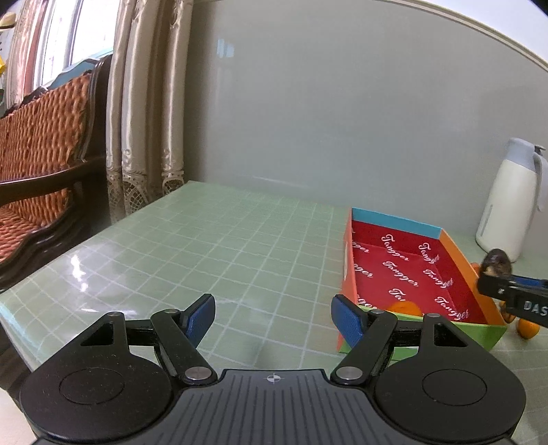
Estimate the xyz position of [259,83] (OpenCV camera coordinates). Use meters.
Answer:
(-0.035, -0.334, 0.553)

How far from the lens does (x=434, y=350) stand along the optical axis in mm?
62

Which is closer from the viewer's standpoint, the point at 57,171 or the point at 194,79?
the point at 57,171

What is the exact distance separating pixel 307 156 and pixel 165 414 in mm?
588

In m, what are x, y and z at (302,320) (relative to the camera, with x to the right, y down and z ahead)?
(0.028, 0.095, 0.236)

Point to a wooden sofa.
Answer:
(36,150)

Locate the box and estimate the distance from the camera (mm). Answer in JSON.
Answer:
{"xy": [461, 261], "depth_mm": 276}

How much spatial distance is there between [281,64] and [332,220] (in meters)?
0.38

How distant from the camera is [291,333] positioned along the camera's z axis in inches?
8.65

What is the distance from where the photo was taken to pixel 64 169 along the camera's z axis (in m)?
0.48

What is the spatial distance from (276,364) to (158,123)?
623 millimetres

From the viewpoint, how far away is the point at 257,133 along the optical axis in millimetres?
599

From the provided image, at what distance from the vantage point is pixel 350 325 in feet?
0.36

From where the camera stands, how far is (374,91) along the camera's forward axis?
0.49 meters

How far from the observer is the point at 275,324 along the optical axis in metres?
0.23

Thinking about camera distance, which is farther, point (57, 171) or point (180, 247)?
point (57, 171)

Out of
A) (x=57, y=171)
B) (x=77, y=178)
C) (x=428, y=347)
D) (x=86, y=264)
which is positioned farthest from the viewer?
(x=77, y=178)

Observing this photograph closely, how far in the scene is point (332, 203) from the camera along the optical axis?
60.5cm

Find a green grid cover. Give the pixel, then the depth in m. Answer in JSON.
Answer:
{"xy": [212, 247], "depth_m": 0.345}

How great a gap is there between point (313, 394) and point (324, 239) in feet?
1.19
